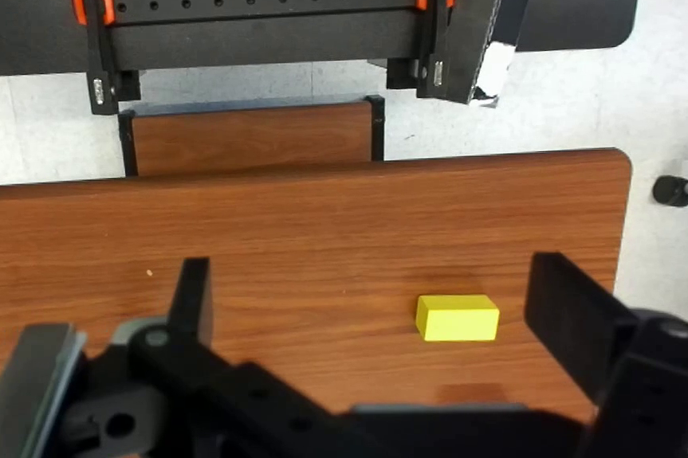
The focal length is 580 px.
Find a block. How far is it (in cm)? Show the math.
Position in the image: (455, 317)
Edges: (416, 318), (498, 318)
Size in pixels = 498 − 416 = 82 px
Physical size ≈ 6.7 cm
Distance = focal length × physical size / size in pixels = 580 × 6.7 / 82 = 47.4 cm
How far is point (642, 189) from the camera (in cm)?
134.4
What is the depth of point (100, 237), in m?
0.49
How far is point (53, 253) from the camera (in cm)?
49.0
